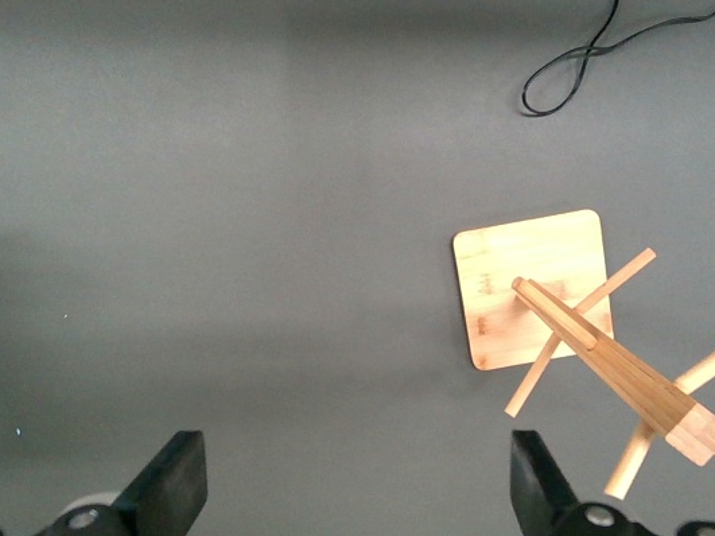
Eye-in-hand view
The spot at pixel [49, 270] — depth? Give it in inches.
24.1 in
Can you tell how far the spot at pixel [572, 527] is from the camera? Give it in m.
0.101 m
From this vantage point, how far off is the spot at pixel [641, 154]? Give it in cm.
54.7 cm
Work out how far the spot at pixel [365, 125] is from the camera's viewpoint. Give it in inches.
22.1 in
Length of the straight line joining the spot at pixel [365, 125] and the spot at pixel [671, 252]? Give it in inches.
14.5 in
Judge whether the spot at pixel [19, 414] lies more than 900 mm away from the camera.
No
